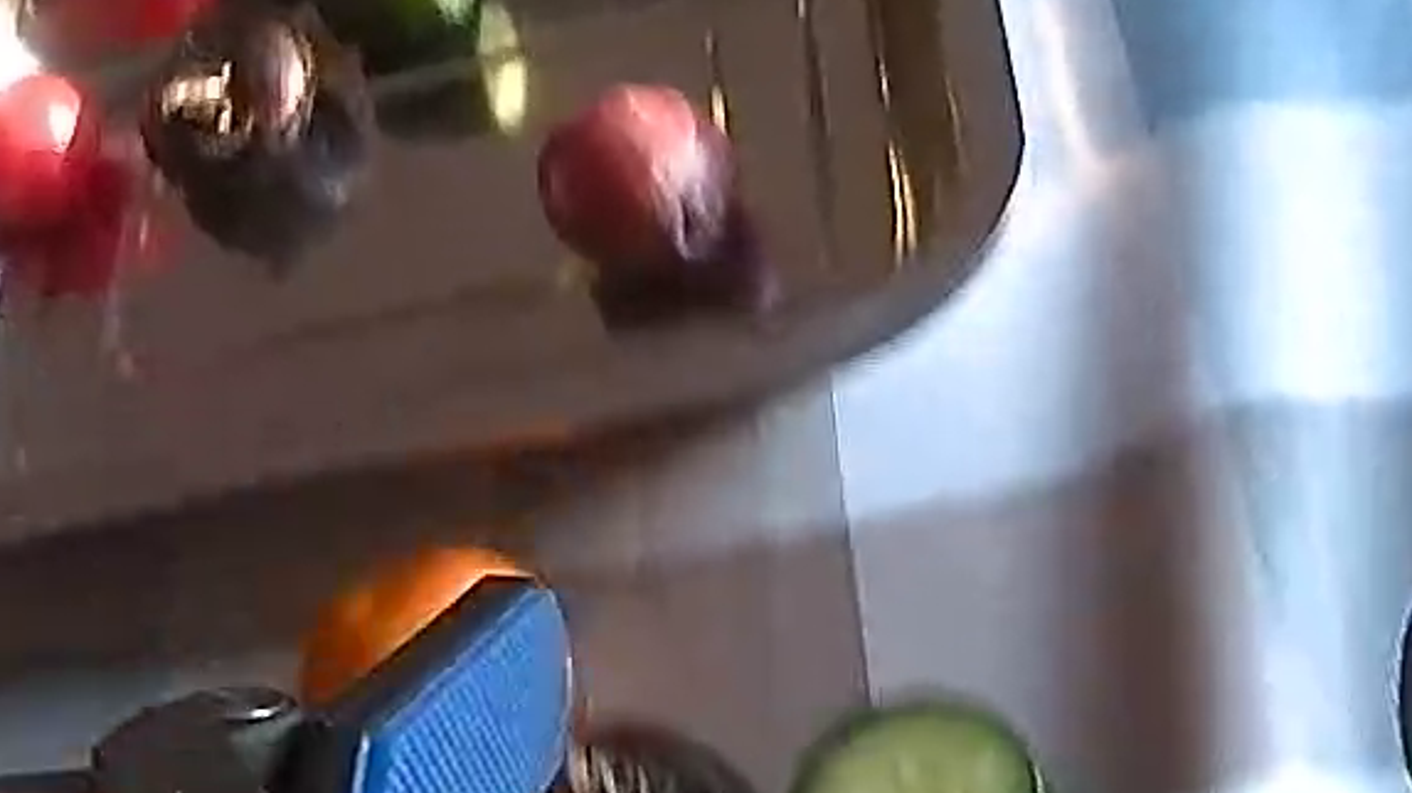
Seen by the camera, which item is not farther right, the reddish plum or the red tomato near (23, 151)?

the red tomato

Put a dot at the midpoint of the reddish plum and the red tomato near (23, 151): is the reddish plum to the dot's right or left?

right

